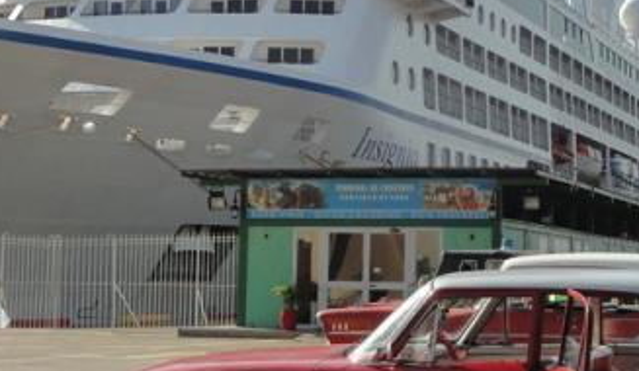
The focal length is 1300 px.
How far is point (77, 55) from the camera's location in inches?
986

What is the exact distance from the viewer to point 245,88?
27079 millimetres

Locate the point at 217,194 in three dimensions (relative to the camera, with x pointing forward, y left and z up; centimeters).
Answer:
(2768, 212, -18)

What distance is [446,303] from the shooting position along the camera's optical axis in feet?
20.8

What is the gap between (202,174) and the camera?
2588 cm

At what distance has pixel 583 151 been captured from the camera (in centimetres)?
5174

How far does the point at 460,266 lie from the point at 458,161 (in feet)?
66.1

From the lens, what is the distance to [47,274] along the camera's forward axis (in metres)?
27.6

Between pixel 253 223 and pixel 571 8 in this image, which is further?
pixel 571 8

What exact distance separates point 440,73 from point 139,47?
13.7 metres

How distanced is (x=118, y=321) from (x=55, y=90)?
590 cm

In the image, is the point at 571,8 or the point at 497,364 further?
the point at 571,8

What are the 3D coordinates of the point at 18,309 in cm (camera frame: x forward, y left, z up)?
(2839, 637, -263)

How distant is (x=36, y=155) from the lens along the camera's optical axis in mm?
25891

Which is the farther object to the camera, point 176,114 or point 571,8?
point 571,8

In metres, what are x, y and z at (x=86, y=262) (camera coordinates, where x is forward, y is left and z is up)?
(27.86, 4.86, -1.61)

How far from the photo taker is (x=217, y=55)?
27.7 metres

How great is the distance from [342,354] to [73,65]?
1927cm

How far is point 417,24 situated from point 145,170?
11.2m

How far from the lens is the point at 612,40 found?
58792 millimetres

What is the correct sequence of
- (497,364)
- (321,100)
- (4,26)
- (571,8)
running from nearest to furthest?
1. (497,364)
2. (4,26)
3. (321,100)
4. (571,8)

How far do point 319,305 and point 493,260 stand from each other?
8759 millimetres

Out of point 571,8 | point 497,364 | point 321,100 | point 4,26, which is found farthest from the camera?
point 571,8
